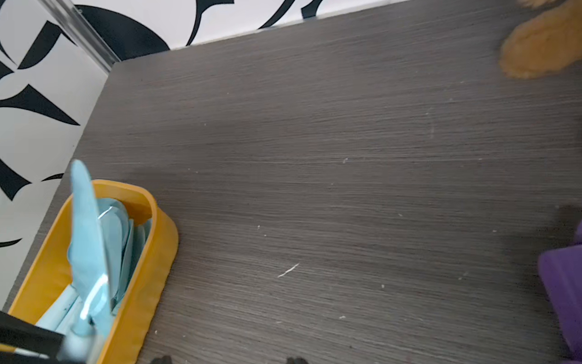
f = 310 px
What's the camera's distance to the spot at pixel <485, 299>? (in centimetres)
Approximately 26.2 centimetres

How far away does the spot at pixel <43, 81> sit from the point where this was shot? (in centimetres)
Approximately 50.3 centimetres

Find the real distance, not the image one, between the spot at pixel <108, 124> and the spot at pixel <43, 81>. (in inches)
Approximately 5.7 inches

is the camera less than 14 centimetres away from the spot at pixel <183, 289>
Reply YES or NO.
NO

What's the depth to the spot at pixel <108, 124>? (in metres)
Approximately 0.518 metres

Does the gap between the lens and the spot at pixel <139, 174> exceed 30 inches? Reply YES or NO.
NO

